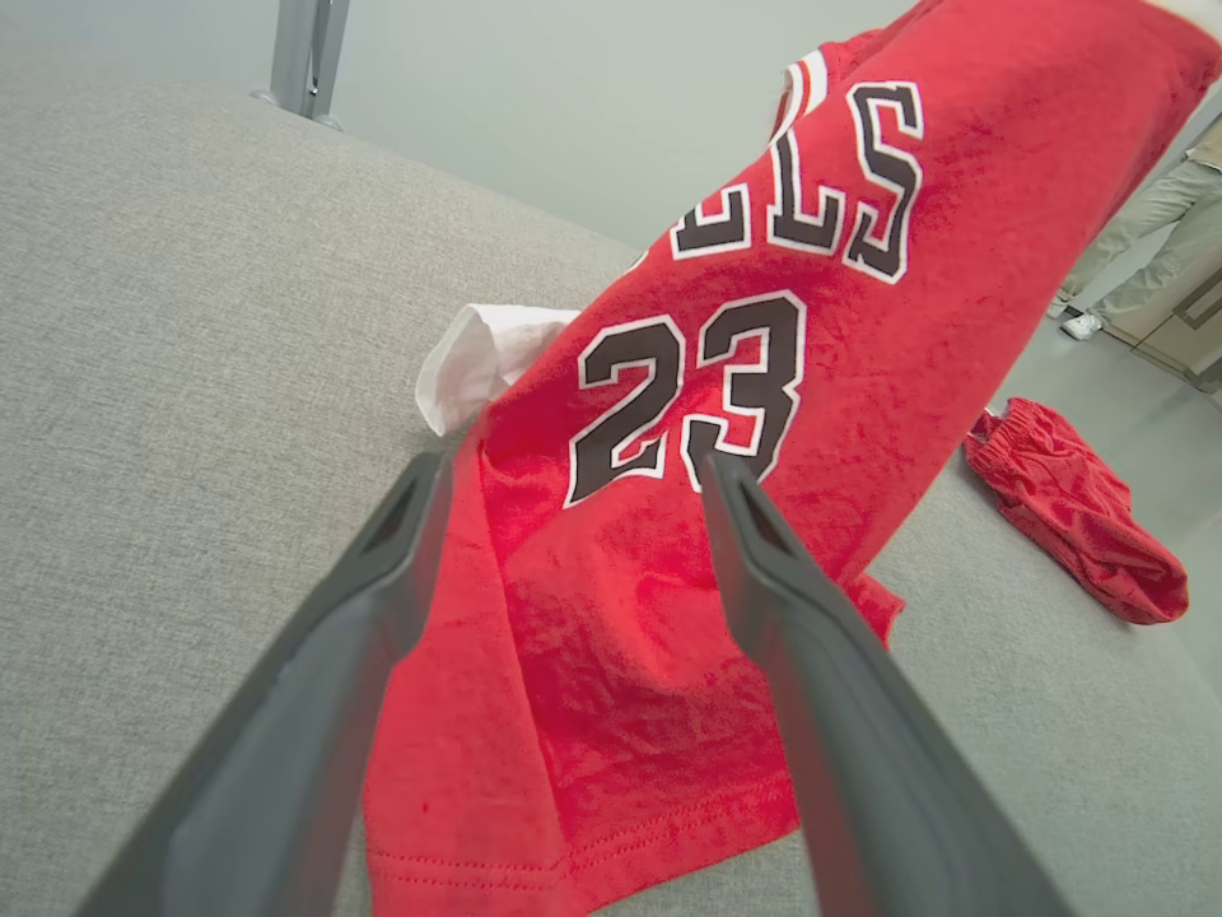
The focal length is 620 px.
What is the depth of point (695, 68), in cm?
67.3
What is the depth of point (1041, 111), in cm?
18.5
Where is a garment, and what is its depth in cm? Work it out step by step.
Location: (802, 341)
Opposite edges: (569, 325), (904, 515)
Size in the image = √((904 − 569)² + (515 − 325)²) = 385 px
Real size ≈ 12.5 cm
Distance = focal length × real size / size in the image = 620 × 12.5 / 385 = 20.1 cm
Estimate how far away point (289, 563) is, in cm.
20.9
